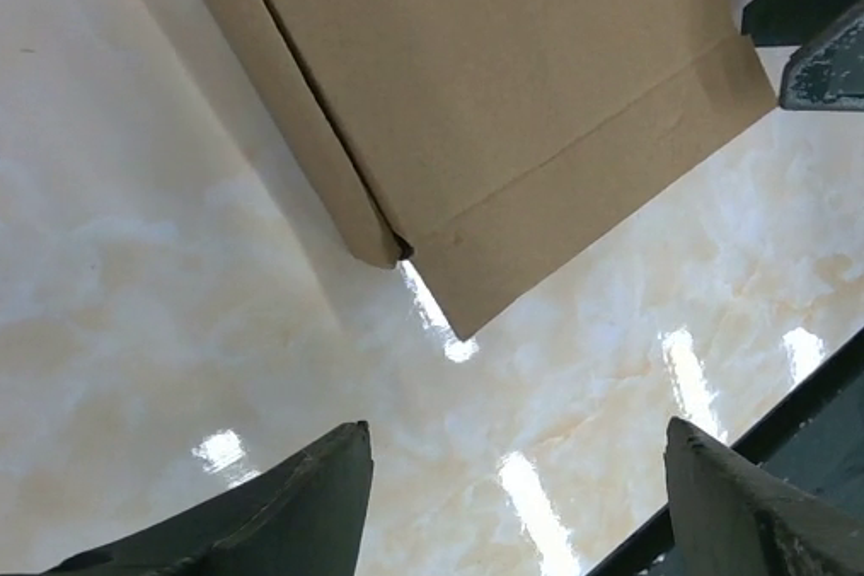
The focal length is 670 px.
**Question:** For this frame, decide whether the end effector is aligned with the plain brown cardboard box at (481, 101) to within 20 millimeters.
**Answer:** no

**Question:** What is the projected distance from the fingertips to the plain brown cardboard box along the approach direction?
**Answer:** Approximately 64 millimeters.

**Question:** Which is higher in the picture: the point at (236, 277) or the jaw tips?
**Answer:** The point at (236, 277).

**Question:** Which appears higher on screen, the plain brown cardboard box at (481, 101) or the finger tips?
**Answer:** The plain brown cardboard box at (481, 101).

